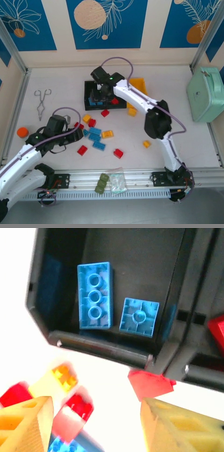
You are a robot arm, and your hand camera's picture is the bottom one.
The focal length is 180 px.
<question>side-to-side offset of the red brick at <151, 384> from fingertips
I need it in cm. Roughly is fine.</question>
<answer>6 cm right</answer>
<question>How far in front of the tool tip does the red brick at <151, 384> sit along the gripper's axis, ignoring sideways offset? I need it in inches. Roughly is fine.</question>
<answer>3 in</answer>
